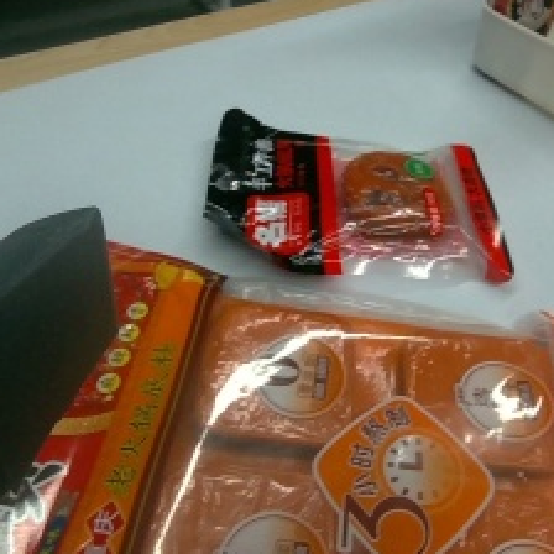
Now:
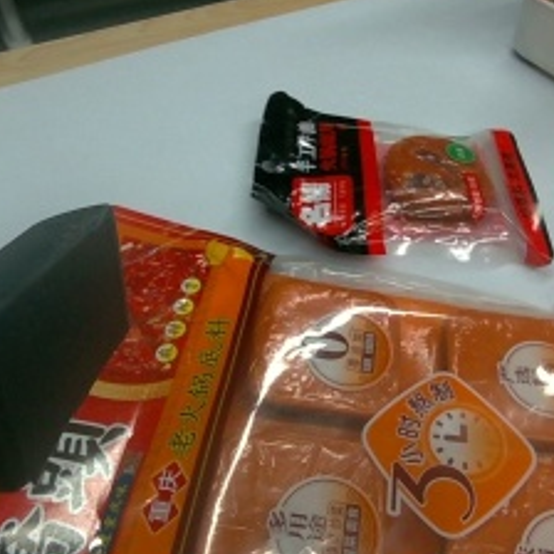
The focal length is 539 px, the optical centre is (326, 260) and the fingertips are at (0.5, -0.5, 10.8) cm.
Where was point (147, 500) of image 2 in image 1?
[80, 545]
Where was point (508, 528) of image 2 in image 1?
out of view
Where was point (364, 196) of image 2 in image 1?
[321, 214]
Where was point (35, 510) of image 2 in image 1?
out of view
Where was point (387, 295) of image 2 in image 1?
[342, 316]
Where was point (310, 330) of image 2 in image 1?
[260, 355]
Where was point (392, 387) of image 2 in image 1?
[345, 413]
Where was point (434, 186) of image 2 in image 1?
[391, 203]
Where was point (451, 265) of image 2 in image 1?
[410, 284]
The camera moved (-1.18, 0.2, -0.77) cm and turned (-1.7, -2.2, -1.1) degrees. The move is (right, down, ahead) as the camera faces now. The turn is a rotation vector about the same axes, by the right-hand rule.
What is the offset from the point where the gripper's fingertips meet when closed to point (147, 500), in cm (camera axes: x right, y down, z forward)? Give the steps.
Match in image 1: (80, 545)
Lens distortion: small
Corrected for the turn = (80, 545) rotated by (1.7, 2.2, 1.1) degrees = (103, 516)
Shift in x = 103 - 147 = -44 px
Pixels from centre = 103 - 326 = -223 px
Depth = (focal length × move right - pixels from centre × move ahead) / shift = (539 × (-1.18) - (-223) × (-0.77)) / (-44) = (-636.02 - 171.71) / (-44) = -807.73 / (-44) = 18.4 cm
Right of the camera = (x - centre x) × depth / focal length = (147 - 326) × 18.4 / 539 = -6.1 cm
Down from the camera = (y - centre y) × depth / focal length = (500 - 260) × 18.4 / 539 = 8.2 cm
Offset = (right, down, depth) - fingertips = (-6.1, 8.2, 18.4) - (0.5, -0.5, 10.8) = (-6.6, 8.7, 7.6) cm
Between the fingers? no
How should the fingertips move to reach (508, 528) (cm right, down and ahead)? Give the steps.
Match in image 1: out of view, so can't triangulate
Depth by eye ≈ 17.4 cm
Right of the camera = (x - centre x) × depth / focal length = (508 - 326) × 17.4 / 539 = 5.9 cm
Down from the camera = (y - centre y) × depth / focal length = (528 - 260) × 17.4 / 539 = 8.7 cm
Offset = (right, down, depth) - fingertips = (5.9, 8.7, 17.4) - (0.5, -0.5, 10.8) = (5.4, 9.2, 6.6) cm
Between the fingers? no
